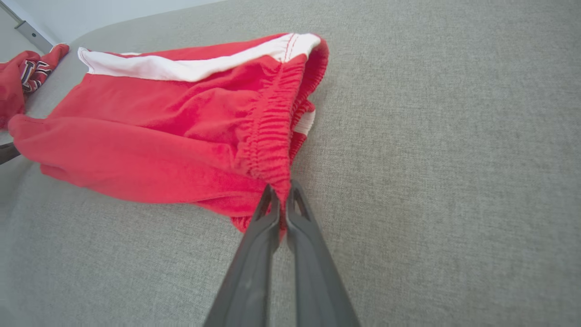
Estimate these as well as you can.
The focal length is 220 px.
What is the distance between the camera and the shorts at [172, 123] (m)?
0.159m.
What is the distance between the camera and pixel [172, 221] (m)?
0.146m.
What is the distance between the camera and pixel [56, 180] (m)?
0.196m.
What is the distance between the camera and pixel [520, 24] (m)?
0.160m.
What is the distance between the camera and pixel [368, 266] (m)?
0.109m.
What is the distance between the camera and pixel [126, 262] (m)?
0.144m.
